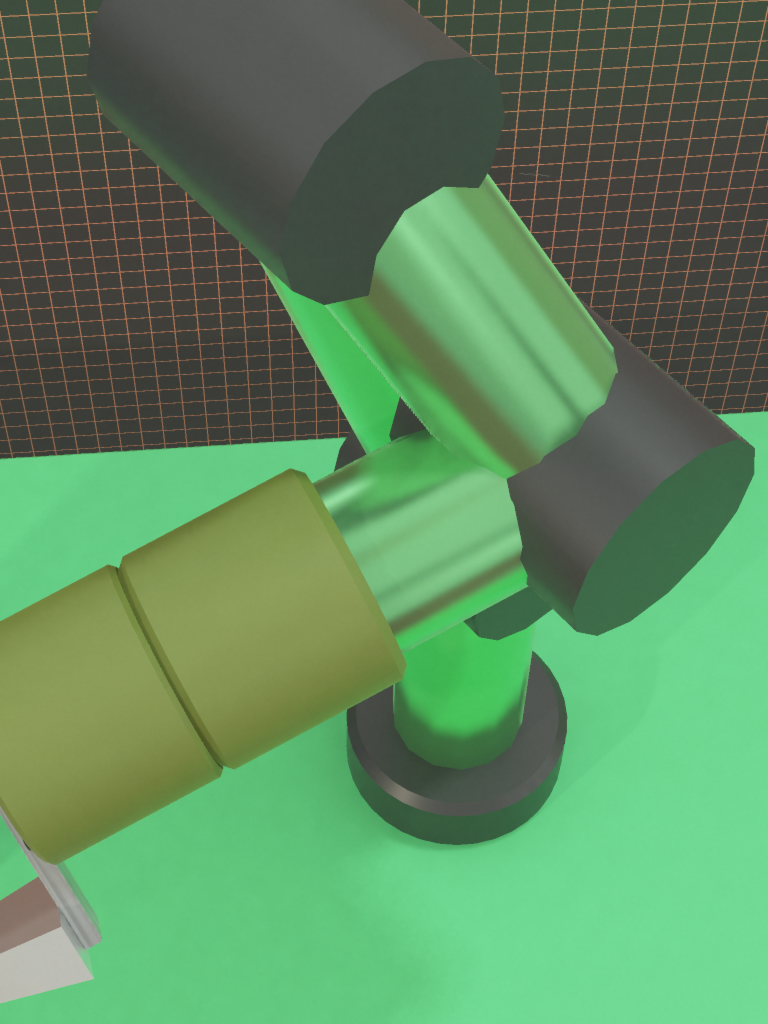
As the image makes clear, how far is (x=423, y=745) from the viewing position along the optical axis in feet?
2.812

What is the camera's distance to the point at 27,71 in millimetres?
996

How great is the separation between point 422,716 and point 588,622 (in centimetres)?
26.2

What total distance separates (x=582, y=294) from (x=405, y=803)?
1.332 feet

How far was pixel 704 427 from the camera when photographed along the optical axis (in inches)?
22.32

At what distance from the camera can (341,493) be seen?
57.8cm

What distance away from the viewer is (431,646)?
2.596 ft

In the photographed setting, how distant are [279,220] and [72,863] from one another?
45.9cm

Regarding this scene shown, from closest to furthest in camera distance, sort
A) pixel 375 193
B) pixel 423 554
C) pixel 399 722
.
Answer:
pixel 375 193 → pixel 423 554 → pixel 399 722

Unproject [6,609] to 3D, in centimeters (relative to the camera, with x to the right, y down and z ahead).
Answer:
(-17.1, 4.4, 94.5)

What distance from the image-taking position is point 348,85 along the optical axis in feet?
1.554

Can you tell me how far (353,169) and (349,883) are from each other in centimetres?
45.2

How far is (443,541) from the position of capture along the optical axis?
56.9 cm

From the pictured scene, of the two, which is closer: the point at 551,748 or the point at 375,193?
the point at 375,193

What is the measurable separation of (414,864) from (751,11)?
1.448ft

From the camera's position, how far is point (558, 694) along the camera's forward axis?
0.886 m

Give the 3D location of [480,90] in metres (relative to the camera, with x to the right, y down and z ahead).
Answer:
(0.023, -0.101, 0.501)

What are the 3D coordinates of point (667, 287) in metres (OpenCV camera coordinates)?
(0.159, -0.126, 1.170)

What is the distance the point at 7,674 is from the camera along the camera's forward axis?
0.561m

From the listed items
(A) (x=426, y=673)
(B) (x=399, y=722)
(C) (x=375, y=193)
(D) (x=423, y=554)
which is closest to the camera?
(C) (x=375, y=193)

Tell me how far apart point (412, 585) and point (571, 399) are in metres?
0.067

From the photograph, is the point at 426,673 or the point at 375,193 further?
the point at 426,673
